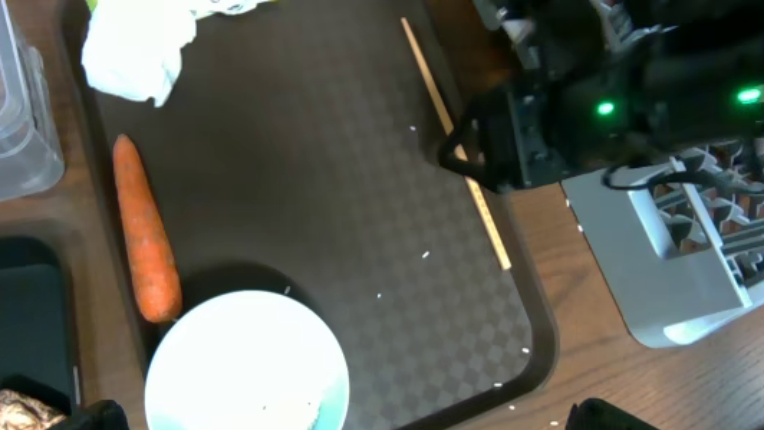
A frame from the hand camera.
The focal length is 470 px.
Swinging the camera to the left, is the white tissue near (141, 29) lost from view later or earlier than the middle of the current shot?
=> later
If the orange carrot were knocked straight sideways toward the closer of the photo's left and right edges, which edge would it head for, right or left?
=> left
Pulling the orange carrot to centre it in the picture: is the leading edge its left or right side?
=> right
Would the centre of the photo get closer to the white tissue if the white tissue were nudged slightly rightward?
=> yes
